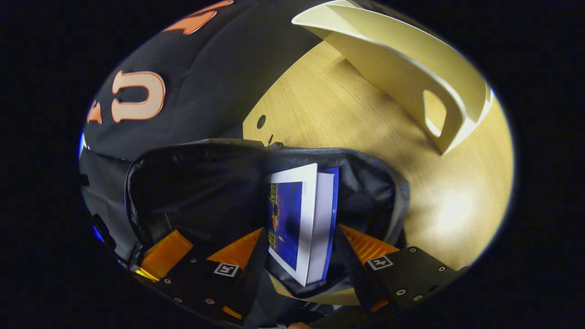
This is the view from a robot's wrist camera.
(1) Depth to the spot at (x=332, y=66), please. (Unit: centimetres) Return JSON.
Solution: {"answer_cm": 26.6}
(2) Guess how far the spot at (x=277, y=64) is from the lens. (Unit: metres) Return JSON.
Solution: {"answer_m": 0.379}
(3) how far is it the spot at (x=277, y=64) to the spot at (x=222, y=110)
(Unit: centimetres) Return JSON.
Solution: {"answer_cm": 29.7}
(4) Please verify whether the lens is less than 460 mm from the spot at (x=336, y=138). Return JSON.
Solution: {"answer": true}
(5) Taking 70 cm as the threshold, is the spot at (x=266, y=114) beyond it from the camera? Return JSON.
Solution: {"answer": false}
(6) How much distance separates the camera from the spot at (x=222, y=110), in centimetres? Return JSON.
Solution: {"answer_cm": 49.4}
